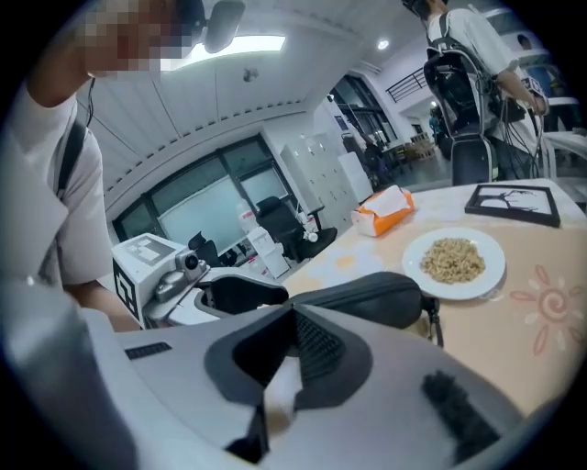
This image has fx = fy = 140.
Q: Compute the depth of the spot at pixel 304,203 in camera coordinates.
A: 2.67 m
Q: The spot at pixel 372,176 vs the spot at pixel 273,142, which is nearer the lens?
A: the spot at pixel 273,142
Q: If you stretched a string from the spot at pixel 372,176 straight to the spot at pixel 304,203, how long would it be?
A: 1.77 m
